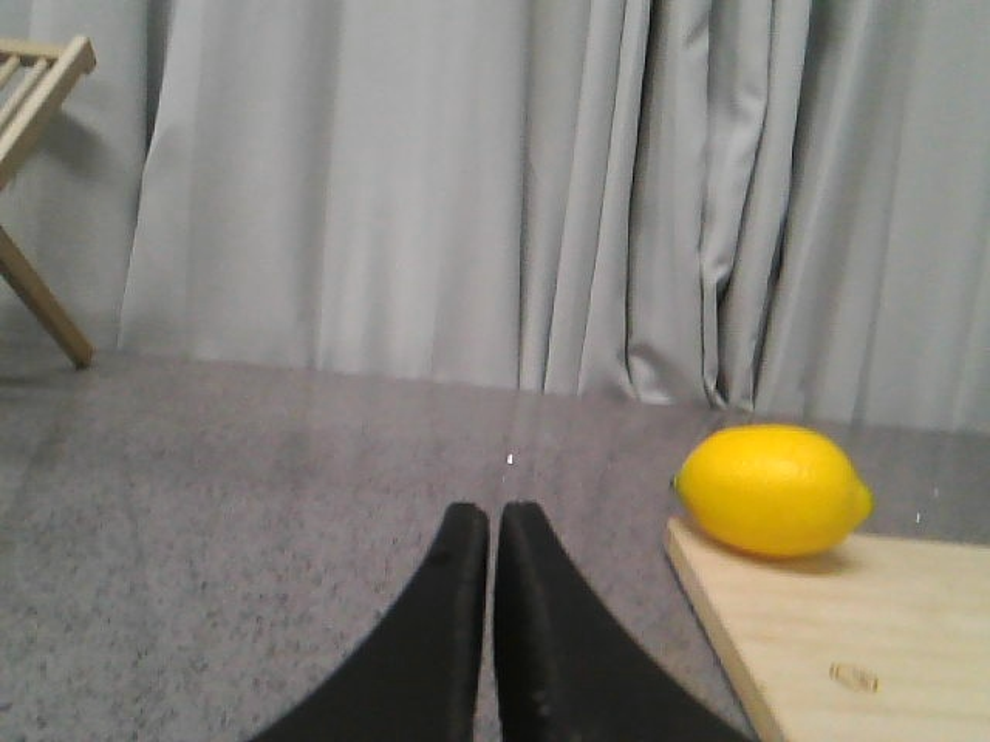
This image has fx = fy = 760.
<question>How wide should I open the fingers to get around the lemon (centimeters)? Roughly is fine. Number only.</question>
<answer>8</answer>
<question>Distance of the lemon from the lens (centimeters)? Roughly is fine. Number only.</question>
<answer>35</answer>
